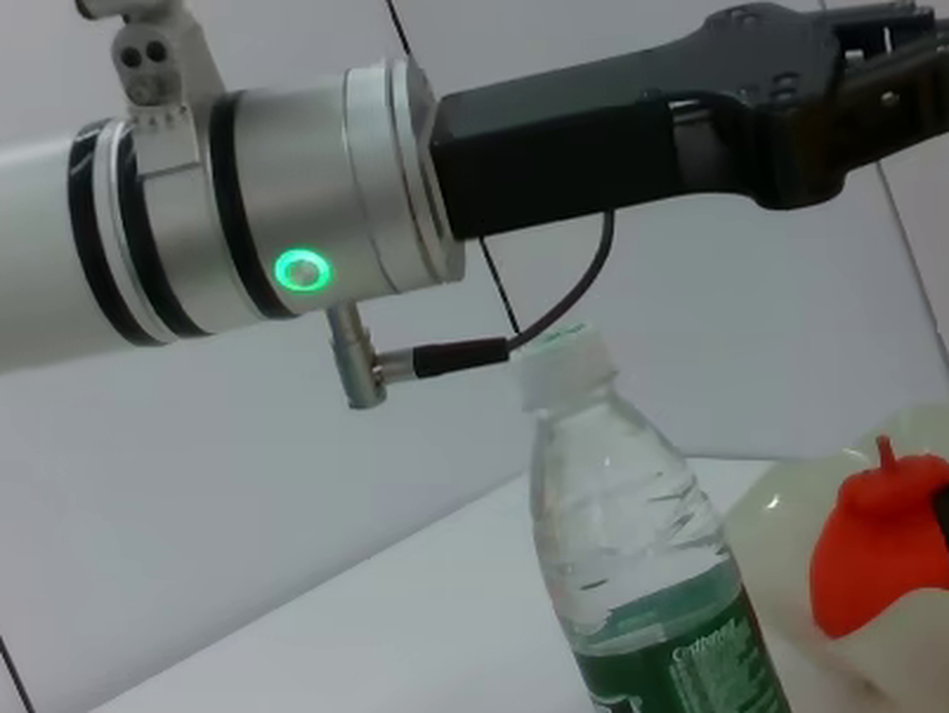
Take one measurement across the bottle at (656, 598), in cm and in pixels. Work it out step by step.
Real size ≈ 5.8 cm
Opposite edges: (565, 633), (737, 568)
Size in the image = √((737 - 565)² + (633 - 568)²) = 184 px
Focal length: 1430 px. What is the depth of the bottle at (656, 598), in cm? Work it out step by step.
Distance from the camera = focal length × real size / size in the image = 1430 × 5.8 / 184 = 45.1 cm
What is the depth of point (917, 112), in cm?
36.2
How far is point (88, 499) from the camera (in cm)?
90.8
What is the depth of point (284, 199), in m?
0.371
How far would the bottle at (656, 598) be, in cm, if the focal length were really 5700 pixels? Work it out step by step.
Distance from the camera = focal length × real size / size in the image = 5700 × 5.8 / 184 = 179.7 cm
